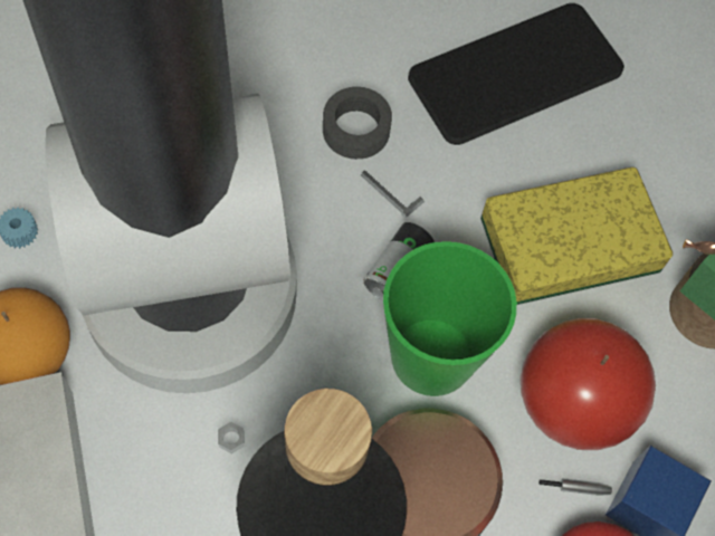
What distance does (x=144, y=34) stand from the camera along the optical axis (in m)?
0.422

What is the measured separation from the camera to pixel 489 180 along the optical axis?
769 millimetres

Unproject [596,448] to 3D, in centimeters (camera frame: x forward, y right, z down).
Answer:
(65.2, 14.2, 10.8)

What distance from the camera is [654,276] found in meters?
0.743

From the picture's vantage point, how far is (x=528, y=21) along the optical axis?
81.9 centimetres

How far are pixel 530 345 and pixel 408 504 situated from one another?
0.482 ft

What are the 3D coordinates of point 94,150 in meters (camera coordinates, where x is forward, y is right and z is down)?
(0.498, -0.122, -0.055)

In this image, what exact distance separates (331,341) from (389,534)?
10.19 inches

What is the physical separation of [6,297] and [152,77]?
0.867 ft

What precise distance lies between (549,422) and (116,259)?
0.272m

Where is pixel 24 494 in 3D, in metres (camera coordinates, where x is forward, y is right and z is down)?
(0.621, -0.193, 0.131)

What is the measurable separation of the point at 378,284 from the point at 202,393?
0.133m

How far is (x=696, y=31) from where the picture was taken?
32.79 inches

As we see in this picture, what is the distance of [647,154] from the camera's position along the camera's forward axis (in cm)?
78.4

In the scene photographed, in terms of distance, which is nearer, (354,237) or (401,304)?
(401,304)

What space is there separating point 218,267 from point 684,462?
326 mm

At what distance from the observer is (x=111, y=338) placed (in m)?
0.667

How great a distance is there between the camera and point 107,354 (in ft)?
2.213

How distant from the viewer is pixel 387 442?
25.53 inches
